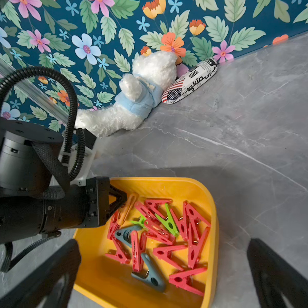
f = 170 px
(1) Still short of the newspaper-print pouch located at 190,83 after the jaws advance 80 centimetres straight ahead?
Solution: nope
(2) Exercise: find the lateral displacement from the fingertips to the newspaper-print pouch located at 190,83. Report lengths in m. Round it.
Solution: 0.07 metres right
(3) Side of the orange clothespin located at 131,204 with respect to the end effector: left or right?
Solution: left
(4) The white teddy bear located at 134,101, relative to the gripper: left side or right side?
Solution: left
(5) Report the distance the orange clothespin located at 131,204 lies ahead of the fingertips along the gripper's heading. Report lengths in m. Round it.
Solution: 0.20 metres
